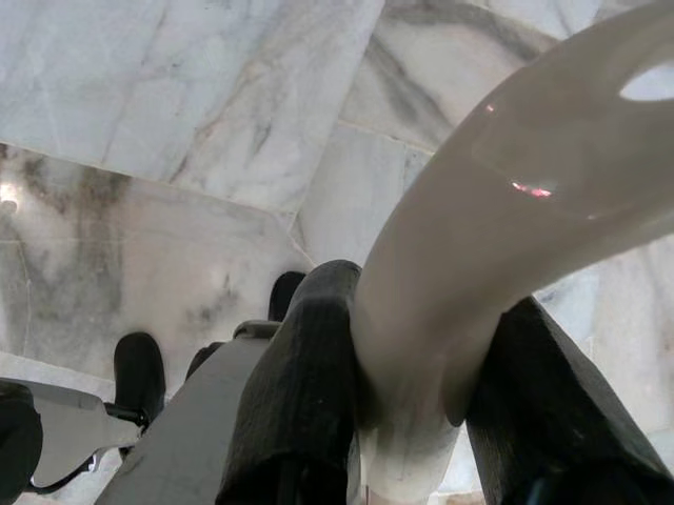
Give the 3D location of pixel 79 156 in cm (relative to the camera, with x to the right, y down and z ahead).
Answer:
(-40.0, -13.7, 66.0)

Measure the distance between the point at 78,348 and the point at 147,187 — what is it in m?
0.277

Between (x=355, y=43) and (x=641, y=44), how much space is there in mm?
669

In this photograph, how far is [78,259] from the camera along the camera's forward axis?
0.662m

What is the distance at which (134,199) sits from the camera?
66.0cm

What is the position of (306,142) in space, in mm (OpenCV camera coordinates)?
(-48, -160, 669)

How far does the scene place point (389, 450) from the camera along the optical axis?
0.079m

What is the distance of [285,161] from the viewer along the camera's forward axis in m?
0.667

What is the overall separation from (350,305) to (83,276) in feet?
2.350

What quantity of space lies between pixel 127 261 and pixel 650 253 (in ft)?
2.742

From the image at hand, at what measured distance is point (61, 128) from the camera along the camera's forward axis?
0.661 m

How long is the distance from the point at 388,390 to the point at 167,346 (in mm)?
674

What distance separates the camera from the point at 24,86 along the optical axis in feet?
2.173

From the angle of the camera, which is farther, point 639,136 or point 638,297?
point 638,297

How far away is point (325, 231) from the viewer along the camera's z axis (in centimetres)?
66.9

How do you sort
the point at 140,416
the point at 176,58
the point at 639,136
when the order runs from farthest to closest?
the point at 176,58, the point at 140,416, the point at 639,136

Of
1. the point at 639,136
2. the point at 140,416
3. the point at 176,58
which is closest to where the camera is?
the point at 639,136

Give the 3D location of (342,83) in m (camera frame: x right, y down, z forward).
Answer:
(0.008, -0.254, 0.671)

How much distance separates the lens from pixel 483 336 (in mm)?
61

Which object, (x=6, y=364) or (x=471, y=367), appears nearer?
(x=471, y=367)

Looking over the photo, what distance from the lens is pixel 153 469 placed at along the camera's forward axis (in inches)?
4.72

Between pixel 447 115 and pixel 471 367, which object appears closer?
pixel 471 367

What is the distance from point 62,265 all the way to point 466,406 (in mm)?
742
